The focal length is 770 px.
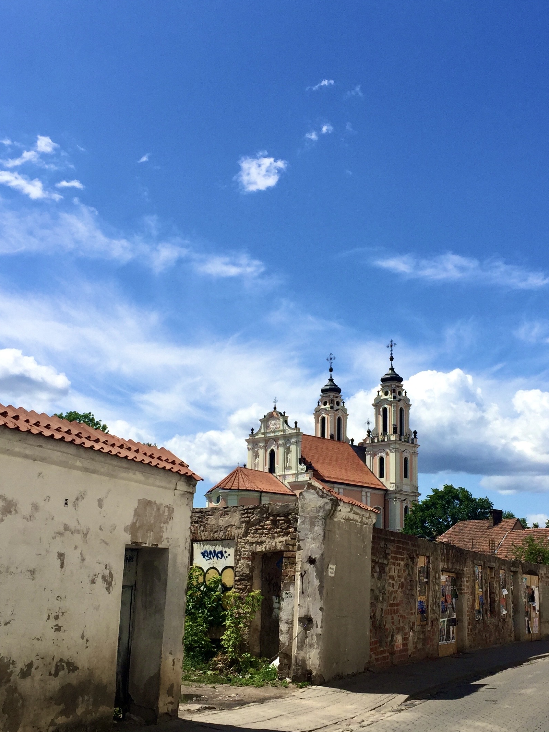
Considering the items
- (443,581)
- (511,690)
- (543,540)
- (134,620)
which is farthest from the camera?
(543,540)

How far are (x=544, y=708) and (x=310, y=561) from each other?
490 cm

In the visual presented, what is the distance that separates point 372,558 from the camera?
1666 centimetres

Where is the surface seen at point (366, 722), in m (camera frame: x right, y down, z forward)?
(1.30, 5.10, 10.65)

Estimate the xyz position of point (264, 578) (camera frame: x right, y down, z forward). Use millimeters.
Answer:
(-208, 4591, 16369)

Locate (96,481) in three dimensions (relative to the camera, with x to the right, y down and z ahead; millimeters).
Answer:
(-2158, 1423, 9402)

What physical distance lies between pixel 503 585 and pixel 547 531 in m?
35.5

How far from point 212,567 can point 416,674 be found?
16.2 ft

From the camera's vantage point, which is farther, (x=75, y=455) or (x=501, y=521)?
(x=501, y=521)

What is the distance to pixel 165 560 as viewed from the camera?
10506 mm

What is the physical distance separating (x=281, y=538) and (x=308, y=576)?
1.22 meters

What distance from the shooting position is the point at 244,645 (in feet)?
51.2

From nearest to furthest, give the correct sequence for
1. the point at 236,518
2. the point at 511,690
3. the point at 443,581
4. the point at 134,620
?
the point at 134,620 → the point at 511,690 → the point at 236,518 → the point at 443,581

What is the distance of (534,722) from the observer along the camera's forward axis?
416 inches

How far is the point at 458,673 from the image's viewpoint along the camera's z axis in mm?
16195

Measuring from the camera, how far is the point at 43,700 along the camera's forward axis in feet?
27.5

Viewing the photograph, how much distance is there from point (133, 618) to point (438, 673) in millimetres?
8466

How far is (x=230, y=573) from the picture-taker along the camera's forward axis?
53.9 ft

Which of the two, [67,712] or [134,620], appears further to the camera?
[134,620]

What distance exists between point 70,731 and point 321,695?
17.6ft

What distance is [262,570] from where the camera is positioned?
53.6 ft

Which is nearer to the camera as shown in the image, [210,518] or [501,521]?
[210,518]

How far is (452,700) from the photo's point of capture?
41.5ft
